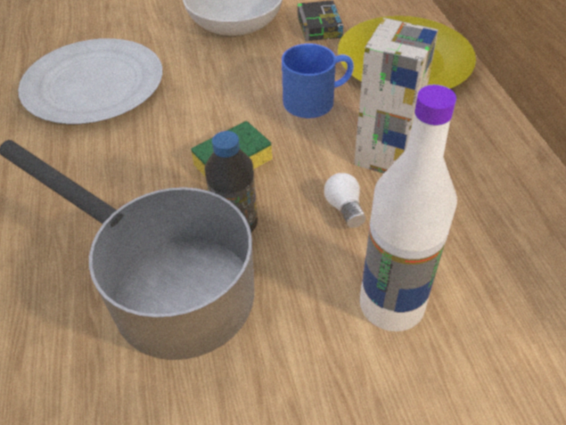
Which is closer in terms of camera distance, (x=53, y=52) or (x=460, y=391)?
(x=460, y=391)

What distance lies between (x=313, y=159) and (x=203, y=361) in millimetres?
335

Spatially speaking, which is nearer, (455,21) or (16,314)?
(16,314)

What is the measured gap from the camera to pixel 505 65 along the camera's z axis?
0.98 metres

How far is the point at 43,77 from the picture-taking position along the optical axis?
0.96 meters

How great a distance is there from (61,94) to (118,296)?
416 mm

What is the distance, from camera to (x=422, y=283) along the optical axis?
0.59 m

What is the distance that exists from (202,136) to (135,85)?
0.17m

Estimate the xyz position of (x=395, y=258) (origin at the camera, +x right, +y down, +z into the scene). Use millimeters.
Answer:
(108, 44, 557)

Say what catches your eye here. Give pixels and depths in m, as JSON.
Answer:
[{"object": "bulb", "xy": [345, 198], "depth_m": 0.737}, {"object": "plate", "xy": [90, 80], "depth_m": 0.964}, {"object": "bowl", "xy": [233, 2], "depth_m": 1.108}, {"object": "bottle", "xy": [410, 219], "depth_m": 0.512}]

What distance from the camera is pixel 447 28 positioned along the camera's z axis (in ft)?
3.34

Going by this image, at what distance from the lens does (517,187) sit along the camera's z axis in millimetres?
792

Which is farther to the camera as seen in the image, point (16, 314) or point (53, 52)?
point (53, 52)

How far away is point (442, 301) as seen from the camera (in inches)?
26.69

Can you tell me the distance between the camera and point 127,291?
693 millimetres

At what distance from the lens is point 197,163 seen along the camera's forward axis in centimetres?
81.5

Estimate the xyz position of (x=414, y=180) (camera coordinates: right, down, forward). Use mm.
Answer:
(113, -28, 496)

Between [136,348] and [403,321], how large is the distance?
11.54 inches
